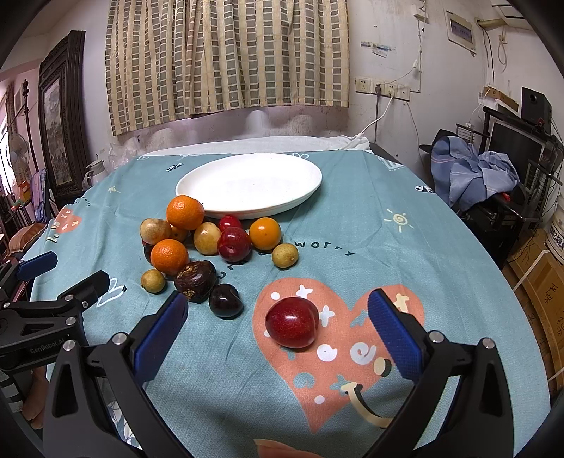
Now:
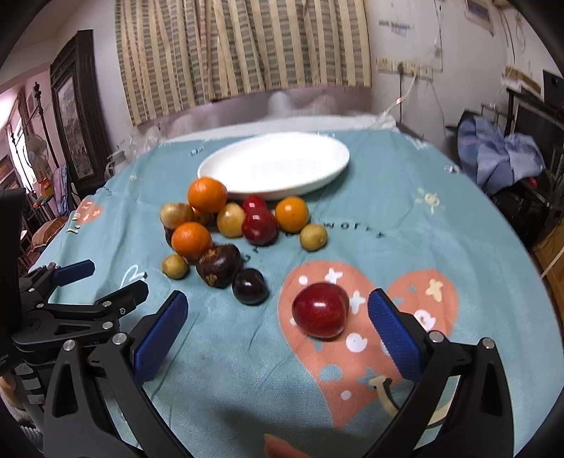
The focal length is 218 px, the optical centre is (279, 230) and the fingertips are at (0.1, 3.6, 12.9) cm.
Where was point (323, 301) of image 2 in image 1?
[294, 314]
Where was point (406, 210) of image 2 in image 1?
[375, 229]
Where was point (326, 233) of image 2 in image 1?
[297, 252]
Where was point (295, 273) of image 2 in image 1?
[268, 290]
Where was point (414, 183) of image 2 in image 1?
[384, 203]
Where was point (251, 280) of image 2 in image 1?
[227, 295]
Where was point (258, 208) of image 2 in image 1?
[233, 226]
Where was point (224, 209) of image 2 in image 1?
[201, 227]
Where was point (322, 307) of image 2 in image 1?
[293, 319]
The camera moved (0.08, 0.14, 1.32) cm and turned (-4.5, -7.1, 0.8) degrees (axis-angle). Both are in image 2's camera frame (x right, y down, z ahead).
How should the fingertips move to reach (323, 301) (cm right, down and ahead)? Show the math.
Match in image 1: (294, 314)
Lens distortion: small
With the camera's turn undone = (294, 314) rotated by (4.5, 7.1, -0.8) degrees = (322, 296)
Shift in y = 296 - 301 = -5 px, too small to triangulate
Depth by eye ≈ 13.5 cm
Right of the camera ≈ 2.9 cm
Down from the camera ≈ 4.6 cm
From the fingertips = (right, down, depth) - fingertips = (2.9, 4.6, 13.5) - (0.1, 3.6, 12.9) = (2.8, 1.0, 0.6) cm
Between the fingers? maybe
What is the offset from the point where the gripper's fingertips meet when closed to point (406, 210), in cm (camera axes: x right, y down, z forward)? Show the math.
Match in image 1: (375, 229)
Lens distortion: too large to triangulate
Depth by eye ≈ 22.5 cm
Right of the camera ≈ 15.1 cm
Down from the camera ≈ -2.4 cm
From the fingertips = (right, down, depth) - fingertips = (15.1, -2.4, 22.5) - (0.1, 3.6, 12.9) = (15.0, -6.0, 9.6) cm
Between the fingers? no
